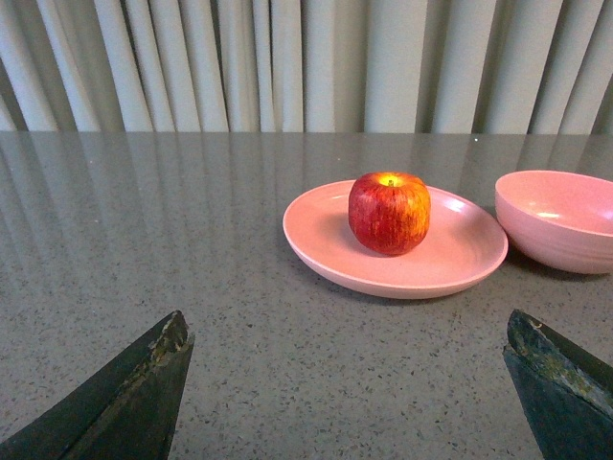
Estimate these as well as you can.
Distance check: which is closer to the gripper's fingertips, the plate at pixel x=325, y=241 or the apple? apple
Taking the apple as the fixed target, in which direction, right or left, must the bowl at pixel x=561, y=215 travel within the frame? left
